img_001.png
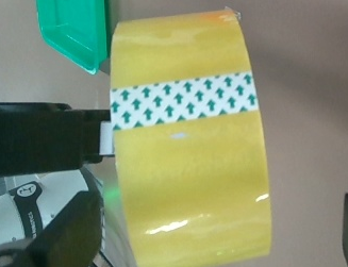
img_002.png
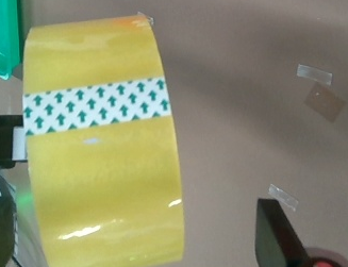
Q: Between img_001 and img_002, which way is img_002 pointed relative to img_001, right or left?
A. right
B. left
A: A
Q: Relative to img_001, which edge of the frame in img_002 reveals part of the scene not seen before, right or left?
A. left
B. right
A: B
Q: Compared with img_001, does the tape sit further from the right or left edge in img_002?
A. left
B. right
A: B
